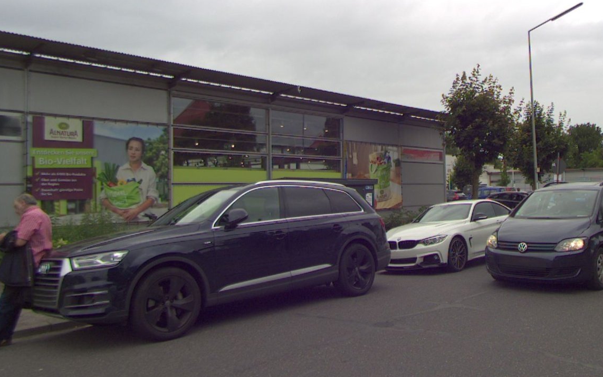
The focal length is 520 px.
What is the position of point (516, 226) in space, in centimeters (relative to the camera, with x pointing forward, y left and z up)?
(788, -341, -58)

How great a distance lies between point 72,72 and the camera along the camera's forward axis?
14.4 meters

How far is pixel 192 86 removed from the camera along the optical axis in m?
16.8

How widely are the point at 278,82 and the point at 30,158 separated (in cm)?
736

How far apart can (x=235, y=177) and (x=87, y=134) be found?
15.9ft

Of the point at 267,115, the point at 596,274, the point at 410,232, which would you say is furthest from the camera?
the point at 267,115

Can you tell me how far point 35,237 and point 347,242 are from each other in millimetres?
4032

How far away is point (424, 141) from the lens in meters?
25.1

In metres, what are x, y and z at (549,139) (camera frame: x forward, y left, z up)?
(28.16, -14.19, 2.66)

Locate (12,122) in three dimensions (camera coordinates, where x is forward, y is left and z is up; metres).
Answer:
(15.21, 7.80, 1.74)

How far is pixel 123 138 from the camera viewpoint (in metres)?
15.3

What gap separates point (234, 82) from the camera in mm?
17349

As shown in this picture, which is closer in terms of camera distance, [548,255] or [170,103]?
[548,255]

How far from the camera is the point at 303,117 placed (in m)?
23.9

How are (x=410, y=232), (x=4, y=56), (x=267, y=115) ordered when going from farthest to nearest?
(x=267, y=115)
(x=4, y=56)
(x=410, y=232)

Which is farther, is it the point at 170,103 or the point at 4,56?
the point at 170,103

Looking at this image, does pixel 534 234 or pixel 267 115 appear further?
pixel 267 115

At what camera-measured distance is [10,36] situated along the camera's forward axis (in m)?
13.3

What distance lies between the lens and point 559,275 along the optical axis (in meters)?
7.33

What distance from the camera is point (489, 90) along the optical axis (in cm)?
2169

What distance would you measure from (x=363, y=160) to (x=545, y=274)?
48.3 ft

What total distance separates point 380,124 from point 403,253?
13739mm

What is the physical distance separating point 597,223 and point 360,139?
14.7 meters
